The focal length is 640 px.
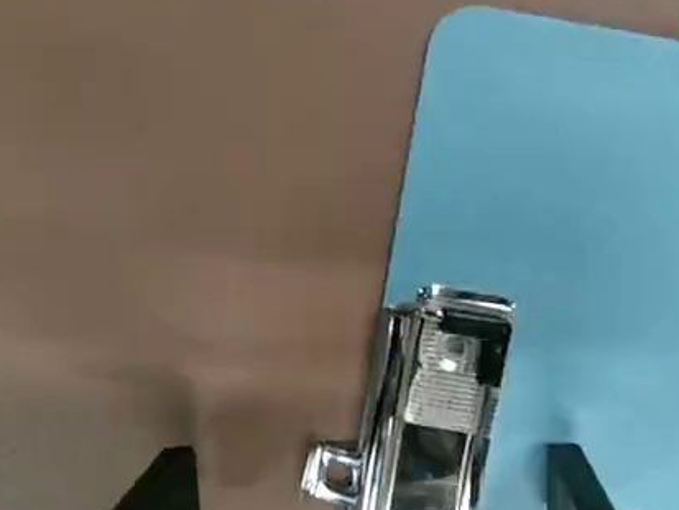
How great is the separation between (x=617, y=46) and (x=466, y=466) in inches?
3.93

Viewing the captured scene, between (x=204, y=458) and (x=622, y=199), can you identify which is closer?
(x=622, y=199)

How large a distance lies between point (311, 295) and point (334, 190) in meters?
0.025

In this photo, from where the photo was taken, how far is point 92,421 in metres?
0.159

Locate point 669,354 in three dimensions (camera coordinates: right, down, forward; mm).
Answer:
(76, 23, 140)

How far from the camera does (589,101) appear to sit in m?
0.134

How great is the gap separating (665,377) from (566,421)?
25 mm

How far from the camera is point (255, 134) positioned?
144 millimetres

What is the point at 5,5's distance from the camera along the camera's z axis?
14.5 cm

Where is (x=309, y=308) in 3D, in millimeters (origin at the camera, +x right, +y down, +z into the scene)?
(-6, 12, 149)

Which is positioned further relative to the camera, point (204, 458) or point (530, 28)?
point (204, 458)

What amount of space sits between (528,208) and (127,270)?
0.304ft

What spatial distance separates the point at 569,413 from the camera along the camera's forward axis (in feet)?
0.477

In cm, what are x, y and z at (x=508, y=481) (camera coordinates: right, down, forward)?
(4.0, 5.4, 15.0)

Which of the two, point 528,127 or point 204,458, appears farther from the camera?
point 204,458

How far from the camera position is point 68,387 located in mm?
159

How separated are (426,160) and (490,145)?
0.048ft

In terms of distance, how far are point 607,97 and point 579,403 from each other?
0.070 m

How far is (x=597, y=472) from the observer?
0.147 meters

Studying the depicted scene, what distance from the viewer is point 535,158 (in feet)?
0.449

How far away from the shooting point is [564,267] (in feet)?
0.459
